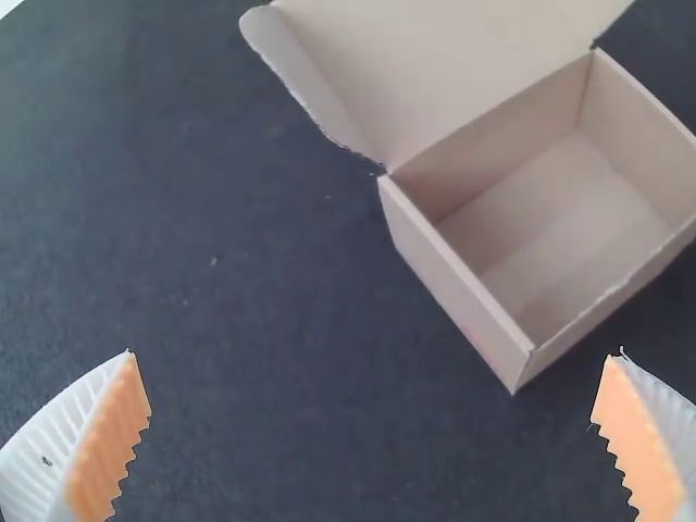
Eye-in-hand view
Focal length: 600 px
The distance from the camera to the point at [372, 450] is 35 centimeters.
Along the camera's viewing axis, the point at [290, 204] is 43 centimeters out.
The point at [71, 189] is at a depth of 47 centimeters.
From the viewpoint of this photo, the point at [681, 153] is 32 centimeters away.
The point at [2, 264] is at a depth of 45 centimeters.
